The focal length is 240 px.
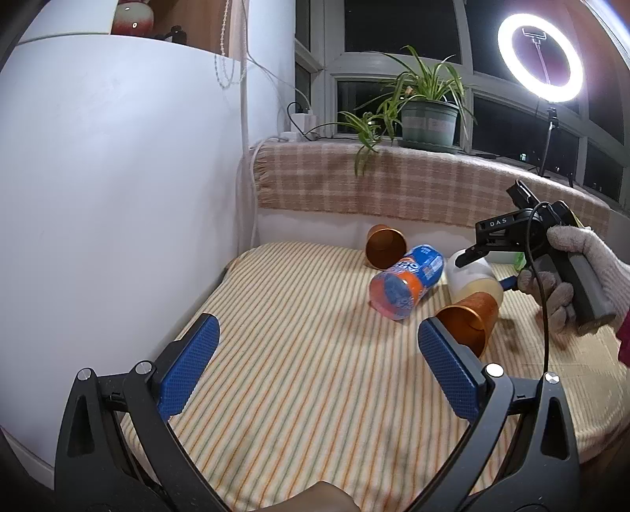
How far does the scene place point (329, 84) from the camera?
0.942 meters

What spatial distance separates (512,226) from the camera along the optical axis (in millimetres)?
194

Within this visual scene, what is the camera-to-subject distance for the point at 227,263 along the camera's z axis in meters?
0.454

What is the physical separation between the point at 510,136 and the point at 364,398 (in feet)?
4.369

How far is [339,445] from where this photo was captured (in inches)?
5.89

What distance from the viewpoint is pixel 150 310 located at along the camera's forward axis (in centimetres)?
26.8

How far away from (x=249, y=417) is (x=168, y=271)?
0.232m

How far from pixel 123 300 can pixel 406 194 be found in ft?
1.548

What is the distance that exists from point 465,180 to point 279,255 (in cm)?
37.5

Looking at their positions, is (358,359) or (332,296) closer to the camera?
(358,359)

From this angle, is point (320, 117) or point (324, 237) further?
point (320, 117)

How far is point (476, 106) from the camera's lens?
815mm

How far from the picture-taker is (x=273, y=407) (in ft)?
0.603

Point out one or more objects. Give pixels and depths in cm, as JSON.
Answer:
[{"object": "white wall", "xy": [118, 197], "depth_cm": 20.3}, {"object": "blue-orange bottle", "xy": [406, 282], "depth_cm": 25.9}, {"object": "plaid cushion", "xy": [394, 185], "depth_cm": 41.2}, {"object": "white cup", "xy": [475, 276], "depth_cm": 25.0}]

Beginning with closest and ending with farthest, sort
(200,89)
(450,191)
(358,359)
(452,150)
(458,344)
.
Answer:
(458,344) → (358,359) → (200,89) → (450,191) → (452,150)

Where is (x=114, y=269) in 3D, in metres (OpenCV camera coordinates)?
(-0.234, 0.023, 0.208)

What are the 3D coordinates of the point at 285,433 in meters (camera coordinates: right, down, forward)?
(-0.026, 0.155, 0.161)

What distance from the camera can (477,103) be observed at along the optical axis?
31.74 inches
